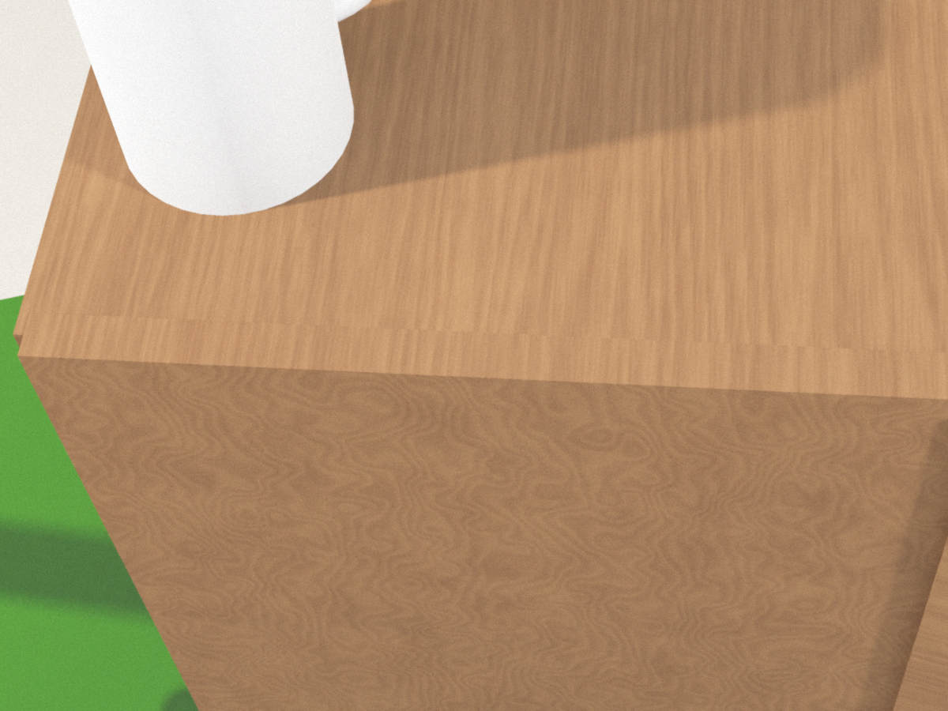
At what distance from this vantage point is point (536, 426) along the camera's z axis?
536 mm

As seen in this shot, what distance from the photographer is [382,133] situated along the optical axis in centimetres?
57.1

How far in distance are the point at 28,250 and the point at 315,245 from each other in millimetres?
1911

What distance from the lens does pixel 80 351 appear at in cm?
53.2

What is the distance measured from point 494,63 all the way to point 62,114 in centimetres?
202.3

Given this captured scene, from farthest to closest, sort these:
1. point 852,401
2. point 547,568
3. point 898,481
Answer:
point 547,568
point 898,481
point 852,401

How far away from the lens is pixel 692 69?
57.6 centimetres

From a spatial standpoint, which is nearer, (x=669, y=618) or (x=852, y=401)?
(x=852, y=401)

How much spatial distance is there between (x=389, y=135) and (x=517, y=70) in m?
0.047

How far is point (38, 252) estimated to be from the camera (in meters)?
0.554

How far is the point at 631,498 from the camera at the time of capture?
22.33 inches

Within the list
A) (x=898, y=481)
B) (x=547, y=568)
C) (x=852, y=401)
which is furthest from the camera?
(x=547, y=568)

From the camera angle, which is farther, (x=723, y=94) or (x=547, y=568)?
(x=547, y=568)

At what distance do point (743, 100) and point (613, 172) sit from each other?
5.0cm

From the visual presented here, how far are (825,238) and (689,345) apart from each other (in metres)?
0.056

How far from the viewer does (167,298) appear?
54.1cm

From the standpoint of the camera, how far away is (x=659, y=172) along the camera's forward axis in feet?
1.818

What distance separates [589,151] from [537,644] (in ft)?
0.659

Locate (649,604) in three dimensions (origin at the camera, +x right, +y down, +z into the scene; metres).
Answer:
(0.061, 0.087, 0.630)

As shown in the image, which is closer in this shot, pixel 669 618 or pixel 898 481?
pixel 898 481

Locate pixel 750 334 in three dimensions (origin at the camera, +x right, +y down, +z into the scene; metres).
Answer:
(0.080, -0.006, 0.519)

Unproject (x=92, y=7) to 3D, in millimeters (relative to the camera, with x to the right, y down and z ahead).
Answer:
(-104, -95, 493)

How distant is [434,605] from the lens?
64.8 cm
